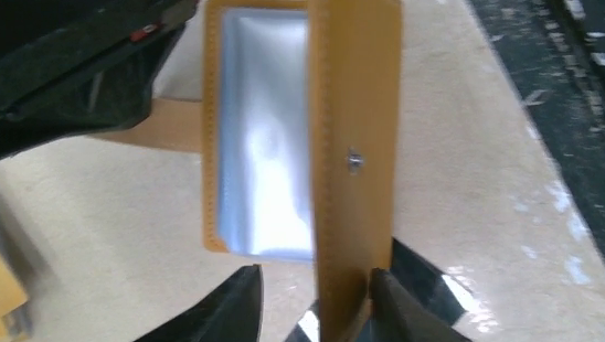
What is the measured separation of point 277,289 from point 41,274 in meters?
0.12

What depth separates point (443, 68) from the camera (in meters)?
0.18

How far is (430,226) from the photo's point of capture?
0.19 m

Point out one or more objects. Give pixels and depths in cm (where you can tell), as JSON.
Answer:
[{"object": "clear sleeves", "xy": [267, 130]}, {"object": "holder", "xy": [356, 97], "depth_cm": 13.9}]

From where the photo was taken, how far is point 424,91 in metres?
0.18

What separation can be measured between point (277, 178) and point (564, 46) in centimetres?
12.7

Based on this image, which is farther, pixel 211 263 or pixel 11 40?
pixel 211 263

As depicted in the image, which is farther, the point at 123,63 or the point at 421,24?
the point at 421,24

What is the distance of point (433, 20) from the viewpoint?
180 mm

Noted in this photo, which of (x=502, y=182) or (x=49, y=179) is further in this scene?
(x=49, y=179)

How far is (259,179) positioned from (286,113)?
3.0 cm

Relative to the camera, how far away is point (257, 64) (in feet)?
0.63

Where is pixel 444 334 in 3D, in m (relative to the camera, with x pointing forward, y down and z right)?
(0.088, 0.032, 0.027)

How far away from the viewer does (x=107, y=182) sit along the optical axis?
0.22 metres

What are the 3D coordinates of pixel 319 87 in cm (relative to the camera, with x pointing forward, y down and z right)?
(11.8, -2.0, 0.4)

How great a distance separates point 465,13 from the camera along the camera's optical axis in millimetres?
177

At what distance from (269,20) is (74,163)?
0.358 ft

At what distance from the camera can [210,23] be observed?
0.20 m
